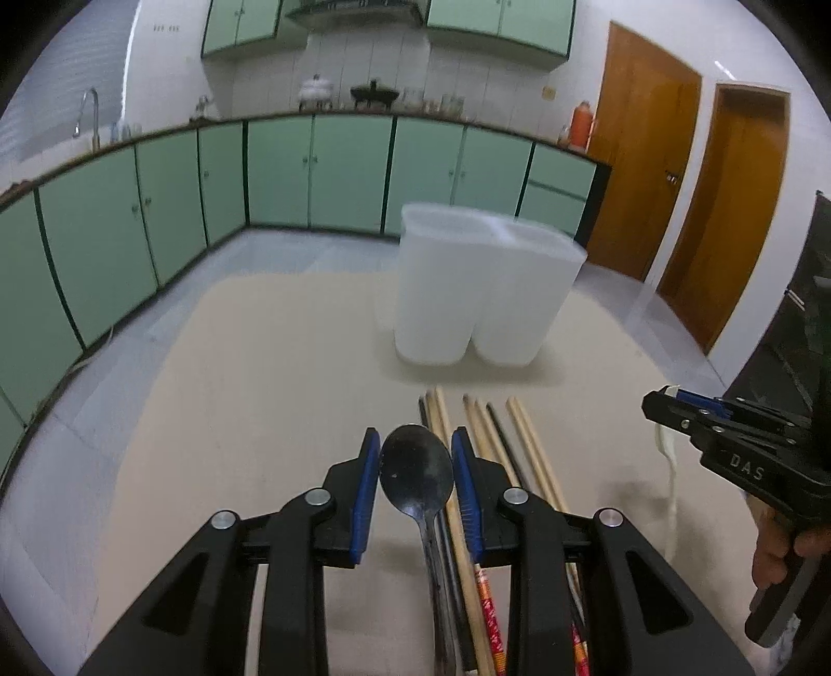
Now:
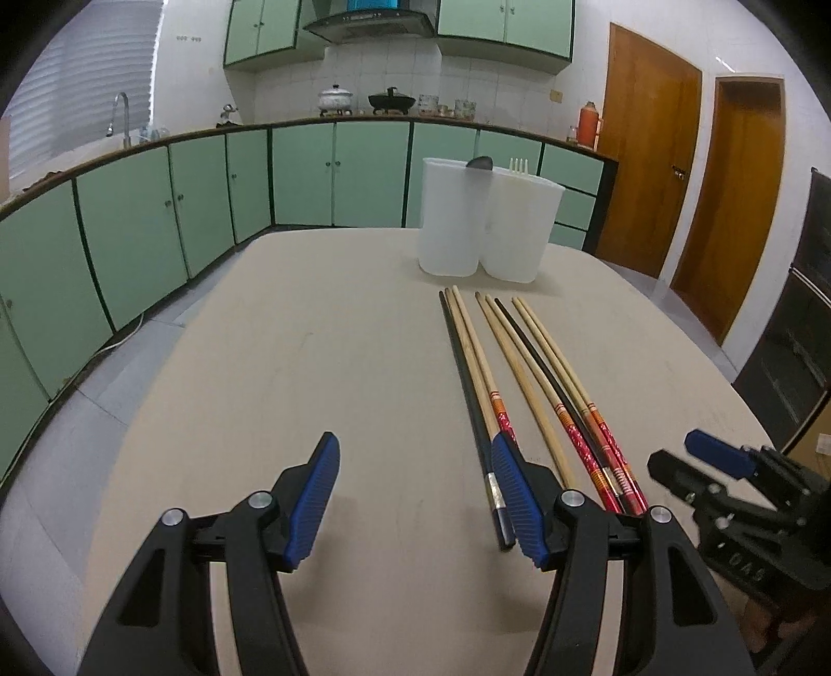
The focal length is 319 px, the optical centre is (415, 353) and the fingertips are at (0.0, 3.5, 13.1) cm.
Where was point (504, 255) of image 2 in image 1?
[499, 332]
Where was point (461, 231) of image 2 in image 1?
[451, 308]
